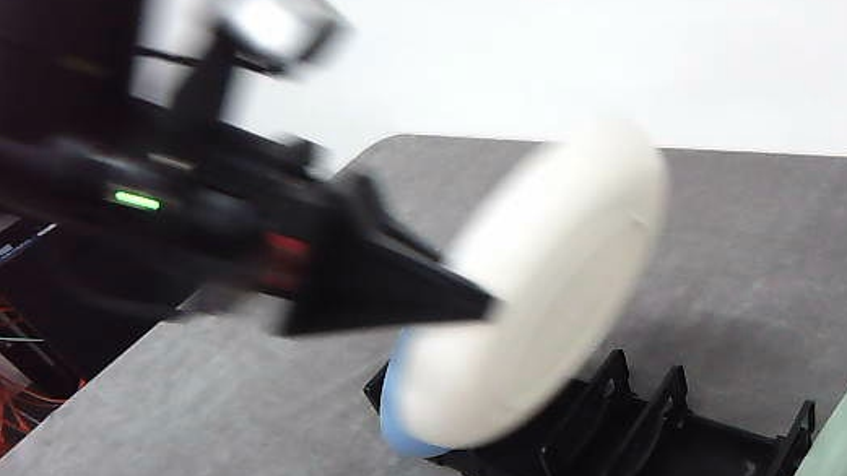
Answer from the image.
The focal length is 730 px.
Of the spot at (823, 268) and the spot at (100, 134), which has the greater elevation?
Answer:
the spot at (100, 134)
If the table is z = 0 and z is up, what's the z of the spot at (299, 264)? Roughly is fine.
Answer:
13 inches
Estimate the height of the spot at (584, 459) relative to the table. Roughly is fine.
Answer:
1 inch
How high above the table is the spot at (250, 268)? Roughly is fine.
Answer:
13 inches
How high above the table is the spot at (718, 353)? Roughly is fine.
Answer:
0 inches
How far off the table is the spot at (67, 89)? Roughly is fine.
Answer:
16 inches
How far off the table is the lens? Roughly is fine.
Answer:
18 inches
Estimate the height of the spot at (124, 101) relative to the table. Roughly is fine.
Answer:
15 inches
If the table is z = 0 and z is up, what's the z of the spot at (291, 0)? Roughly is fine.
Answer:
15 inches
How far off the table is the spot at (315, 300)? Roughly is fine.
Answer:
12 inches
